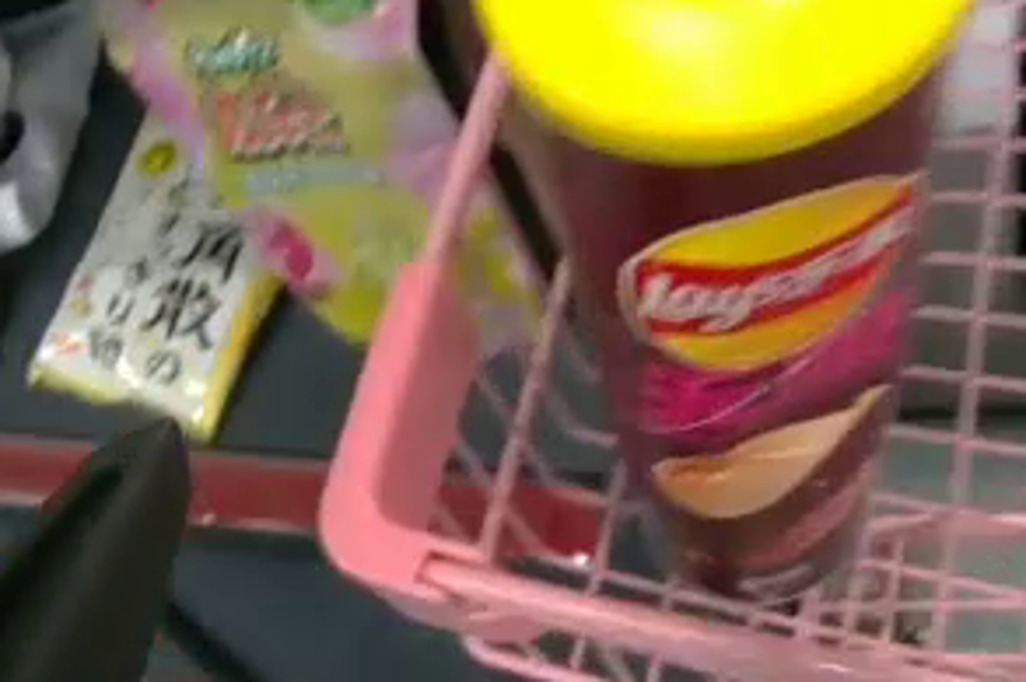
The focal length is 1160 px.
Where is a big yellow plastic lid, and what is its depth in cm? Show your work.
Pixel: (723, 8)
Endpoints: (481, 17), (957, 17)
Apparent size = 957 - 481 = 476 px
Physical size ≈ 6.4 cm
Depth = focal length × physical size / apparent size = 1160 × 6.4 / 476 = 15.6 cm
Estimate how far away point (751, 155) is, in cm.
15.4
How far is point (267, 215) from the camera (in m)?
0.486
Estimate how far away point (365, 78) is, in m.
0.391
